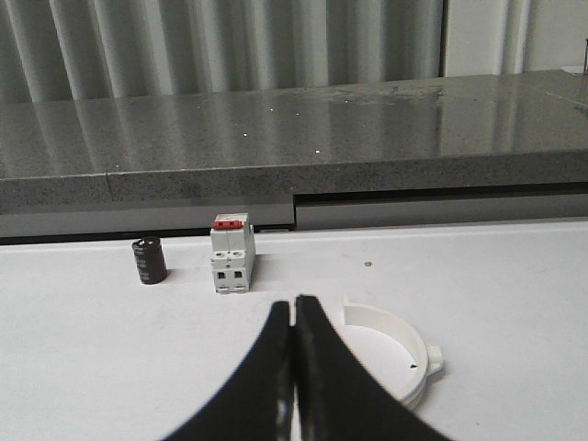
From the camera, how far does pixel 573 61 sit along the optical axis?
1103 millimetres

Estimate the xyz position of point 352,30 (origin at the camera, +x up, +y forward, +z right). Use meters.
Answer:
(0.422, 1.073, 0.144)

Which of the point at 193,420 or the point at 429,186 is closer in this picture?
the point at 193,420

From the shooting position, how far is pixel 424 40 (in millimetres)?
1068

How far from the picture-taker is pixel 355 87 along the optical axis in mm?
1045

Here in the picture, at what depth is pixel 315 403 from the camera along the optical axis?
0.07 meters

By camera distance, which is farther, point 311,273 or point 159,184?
point 159,184

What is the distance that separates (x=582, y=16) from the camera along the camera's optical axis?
1060mm

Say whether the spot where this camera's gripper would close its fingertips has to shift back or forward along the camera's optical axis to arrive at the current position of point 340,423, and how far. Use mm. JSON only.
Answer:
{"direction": "back", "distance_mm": 53}

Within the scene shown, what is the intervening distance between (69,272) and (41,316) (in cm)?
8.4

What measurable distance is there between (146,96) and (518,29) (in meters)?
0.90

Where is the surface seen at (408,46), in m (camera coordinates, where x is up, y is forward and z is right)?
(0.391, 1.089, 0.281)

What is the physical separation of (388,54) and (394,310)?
791 millimetres

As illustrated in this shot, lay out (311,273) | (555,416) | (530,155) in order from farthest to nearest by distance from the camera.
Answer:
(530,155)
(311,273)
(555,416)

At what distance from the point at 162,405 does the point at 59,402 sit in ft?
0.27

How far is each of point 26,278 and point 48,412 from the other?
23.6 cm

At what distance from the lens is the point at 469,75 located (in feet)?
3.58

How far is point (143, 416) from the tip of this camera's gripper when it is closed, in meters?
0.28

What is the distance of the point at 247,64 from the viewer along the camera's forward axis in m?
1.13

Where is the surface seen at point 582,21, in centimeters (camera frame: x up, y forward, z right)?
(44.0, 106.4, 68.3)

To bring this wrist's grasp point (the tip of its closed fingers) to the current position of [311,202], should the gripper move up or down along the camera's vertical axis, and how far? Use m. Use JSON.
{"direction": "up", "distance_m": 0.042}

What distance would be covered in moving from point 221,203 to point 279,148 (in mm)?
114

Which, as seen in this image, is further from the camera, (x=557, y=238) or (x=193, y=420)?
(x=557, y=238)

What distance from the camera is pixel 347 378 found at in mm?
76

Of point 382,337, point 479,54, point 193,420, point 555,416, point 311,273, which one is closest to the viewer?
point 193,420

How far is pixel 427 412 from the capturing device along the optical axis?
0.33 metres

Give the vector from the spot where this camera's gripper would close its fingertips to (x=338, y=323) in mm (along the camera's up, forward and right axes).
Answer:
(-74, 305, 41)
